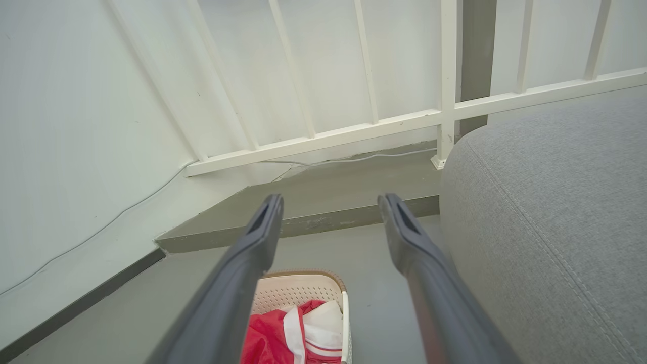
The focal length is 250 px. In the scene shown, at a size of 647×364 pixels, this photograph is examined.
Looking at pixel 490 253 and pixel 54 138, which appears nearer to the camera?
pixel 490 253

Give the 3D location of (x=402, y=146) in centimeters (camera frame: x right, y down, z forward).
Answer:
(29.0, -12.9, 93.9)

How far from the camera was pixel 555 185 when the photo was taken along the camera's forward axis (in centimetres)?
26.5

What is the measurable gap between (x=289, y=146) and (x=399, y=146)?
439mm

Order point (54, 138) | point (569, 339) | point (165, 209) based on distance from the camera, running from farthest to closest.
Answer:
1. point (165, 209)
2. point (54, 138)
3. point (569, 339)

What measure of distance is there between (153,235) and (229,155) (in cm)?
38.2

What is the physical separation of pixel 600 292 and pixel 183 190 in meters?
0.975

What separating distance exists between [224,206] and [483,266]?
2.753 ft

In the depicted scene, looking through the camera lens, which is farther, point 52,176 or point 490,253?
point 52,176

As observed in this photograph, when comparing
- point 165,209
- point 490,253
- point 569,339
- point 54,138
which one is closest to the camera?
point 569,339

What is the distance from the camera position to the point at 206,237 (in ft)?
2.678

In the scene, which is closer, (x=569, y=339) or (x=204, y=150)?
(x=569, y=339)

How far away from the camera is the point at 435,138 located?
919 millimetres

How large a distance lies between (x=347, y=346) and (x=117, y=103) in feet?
2.715

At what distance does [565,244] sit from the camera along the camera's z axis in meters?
0.221

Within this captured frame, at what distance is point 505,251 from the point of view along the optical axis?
274 millimetres

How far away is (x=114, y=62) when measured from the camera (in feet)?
2.104

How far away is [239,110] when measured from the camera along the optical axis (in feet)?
2.361

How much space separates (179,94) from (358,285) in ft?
2.511

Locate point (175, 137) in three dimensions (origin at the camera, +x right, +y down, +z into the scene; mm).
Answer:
(-485, -140, 790)

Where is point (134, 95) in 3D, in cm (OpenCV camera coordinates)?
(-55.0, -24.6, 68.9)

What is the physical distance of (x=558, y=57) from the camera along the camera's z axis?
671 millimetres

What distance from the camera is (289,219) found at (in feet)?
2.465
